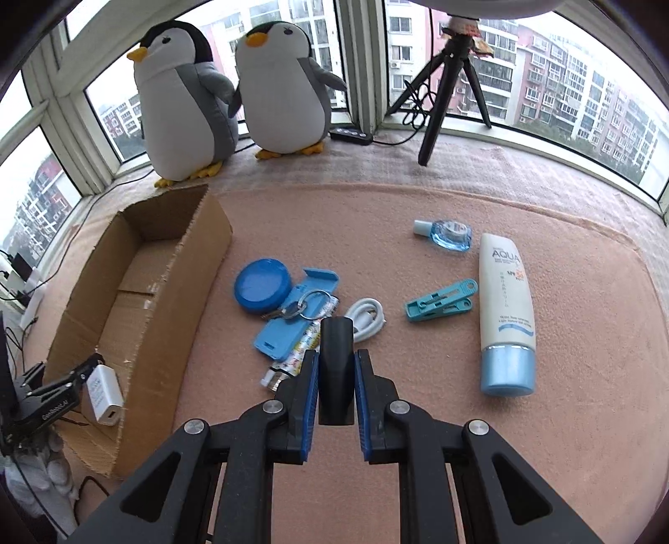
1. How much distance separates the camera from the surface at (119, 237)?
about 9.3 inches
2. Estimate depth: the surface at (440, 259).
about 8.5 inches
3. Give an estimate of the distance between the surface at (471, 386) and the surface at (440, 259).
about 4.4 inches
